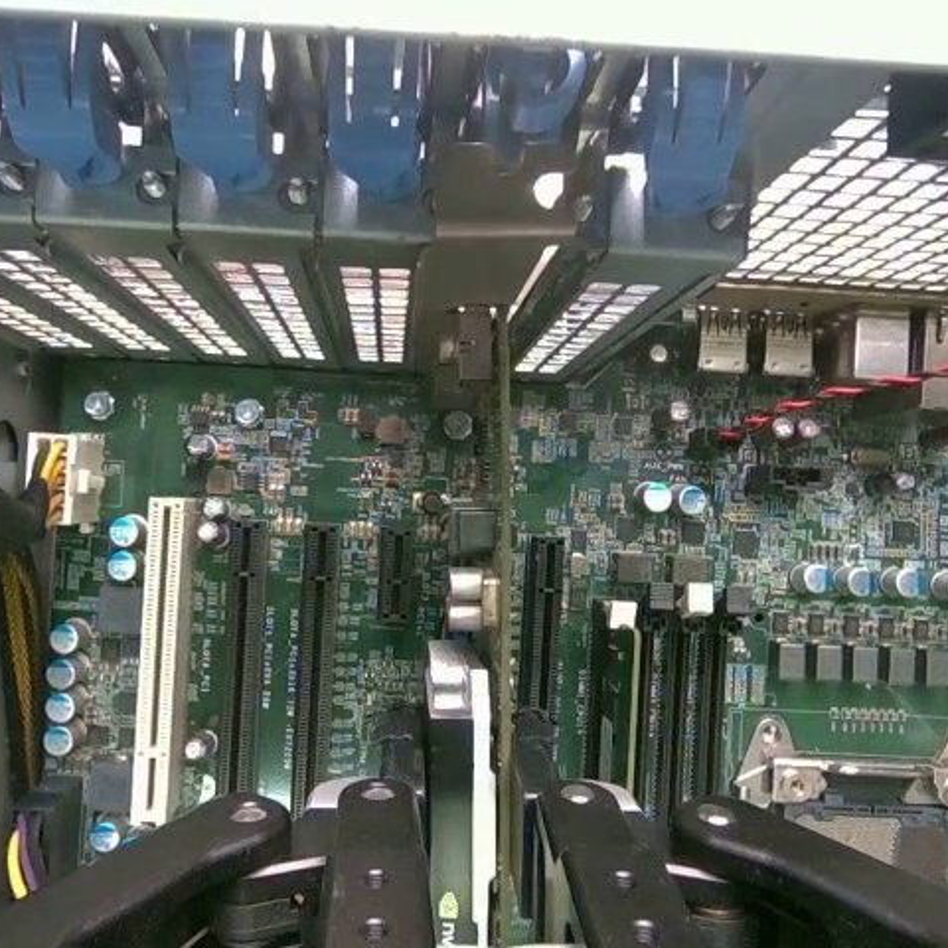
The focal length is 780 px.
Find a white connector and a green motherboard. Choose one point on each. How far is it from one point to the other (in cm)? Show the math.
White connector: at (157, 662), depth ≈ 20.2 cm
Green motherboard: at (315, 455), depth ≈ 21.8 cm
Gap across the image ≈ 6.7 cm
Depth gap = 21.8 - 20.2 = 1.6 cm
Straight-line distance = √(gap across the image² + depth gap²) = √(6.7² + 1.6²) = 6.9 cm
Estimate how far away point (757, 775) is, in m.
0.216
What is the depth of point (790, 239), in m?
0.159
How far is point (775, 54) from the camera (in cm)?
7.0
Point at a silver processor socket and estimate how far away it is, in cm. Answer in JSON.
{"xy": [860, 792], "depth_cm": 21.5}
